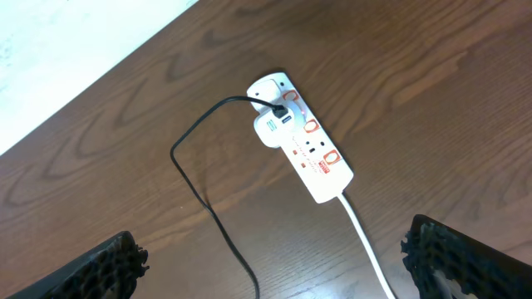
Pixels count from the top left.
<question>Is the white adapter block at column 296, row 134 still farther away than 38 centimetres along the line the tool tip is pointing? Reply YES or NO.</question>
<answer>NO</answer>
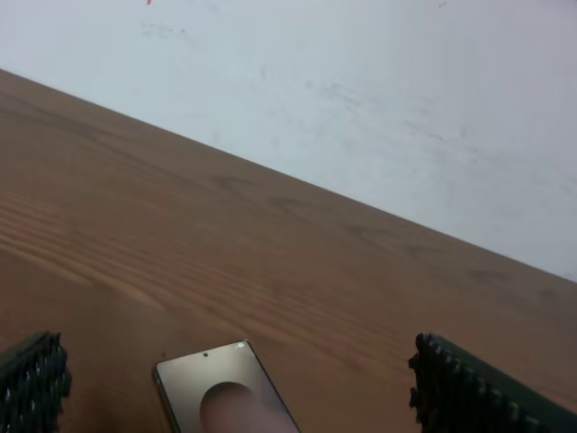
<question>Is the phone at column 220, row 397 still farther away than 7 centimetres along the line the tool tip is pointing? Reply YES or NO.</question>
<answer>YES</answer>
